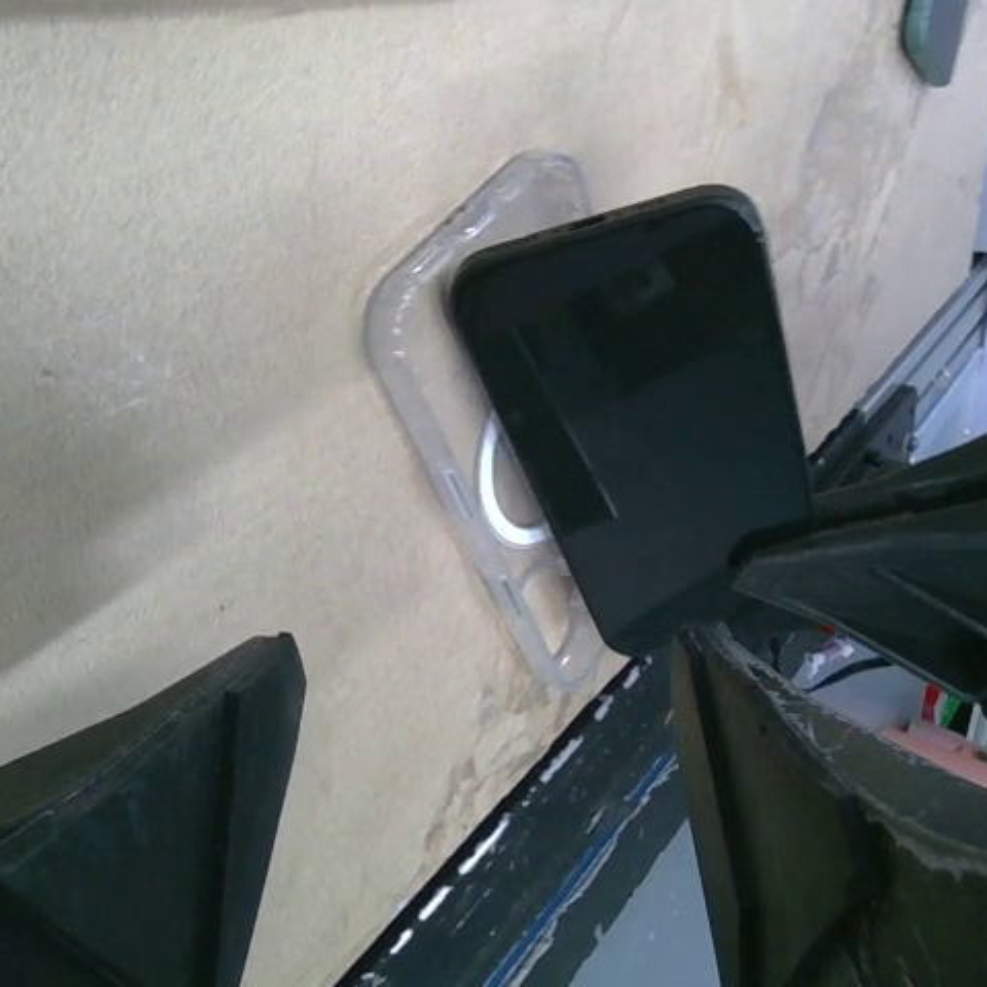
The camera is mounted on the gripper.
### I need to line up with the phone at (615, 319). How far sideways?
right: 0.026 m

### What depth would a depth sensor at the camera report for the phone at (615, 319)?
approximately 0.200 m

